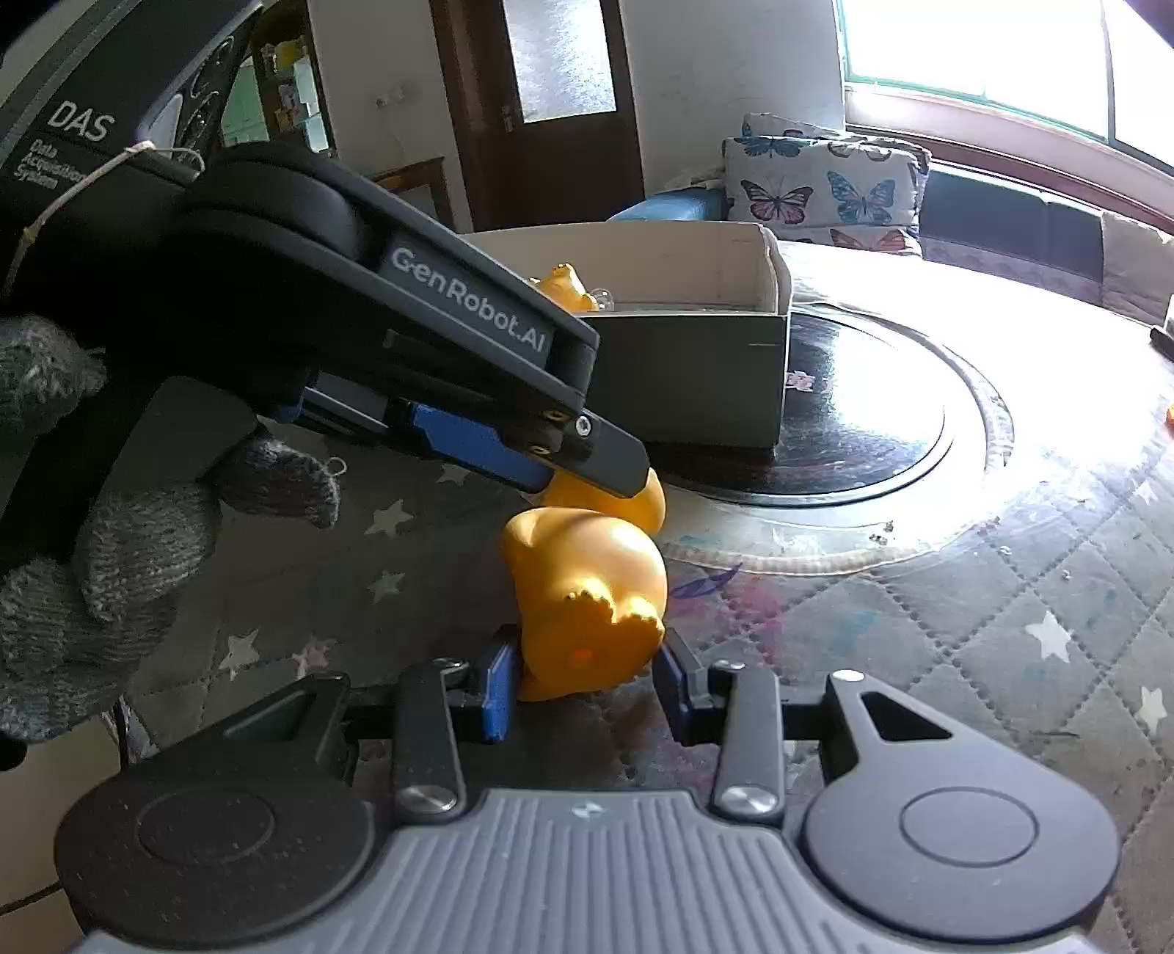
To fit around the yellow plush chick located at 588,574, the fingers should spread 3.7 centimetres.
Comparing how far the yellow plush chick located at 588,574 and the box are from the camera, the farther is the box.
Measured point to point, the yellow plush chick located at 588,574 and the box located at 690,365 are 13.9 centimetres apart.
